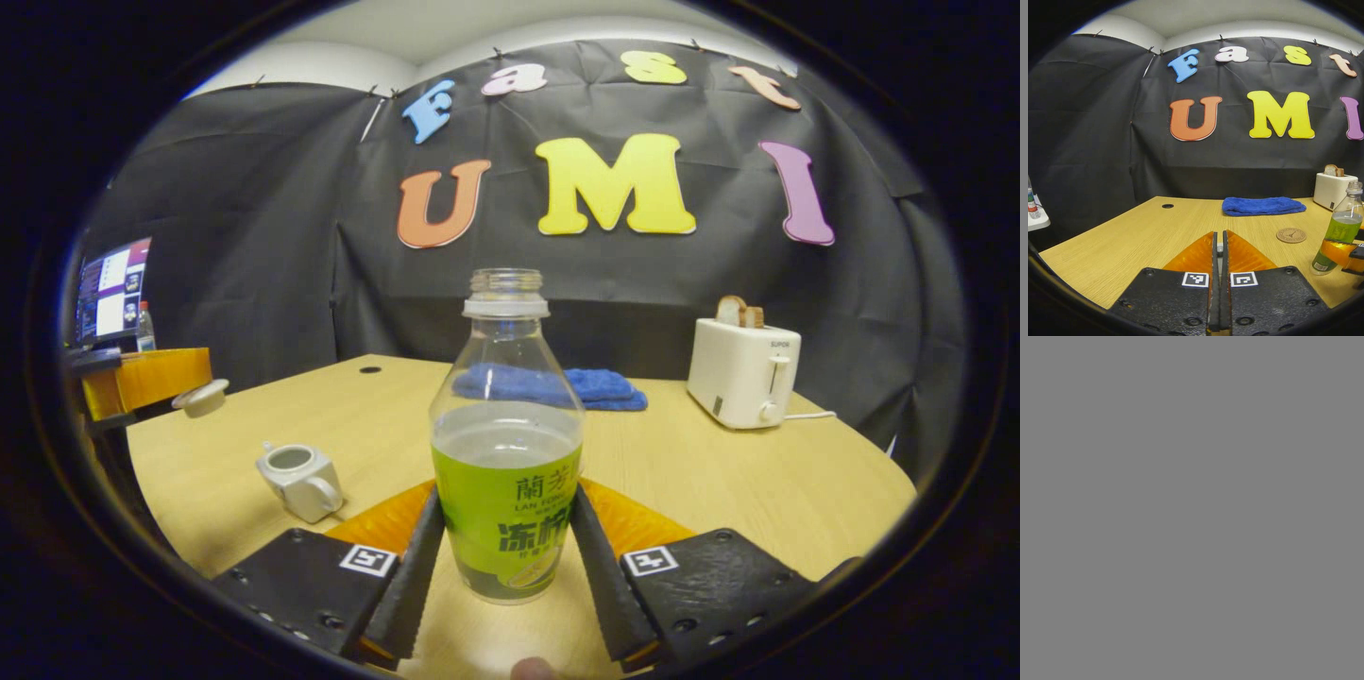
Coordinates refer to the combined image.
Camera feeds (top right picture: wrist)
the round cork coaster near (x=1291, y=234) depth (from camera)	0.31m
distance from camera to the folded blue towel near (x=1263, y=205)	0.53m
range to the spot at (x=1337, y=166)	0.49m
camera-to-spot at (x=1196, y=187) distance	0.79m
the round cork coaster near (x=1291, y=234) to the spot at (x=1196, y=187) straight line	0.55m
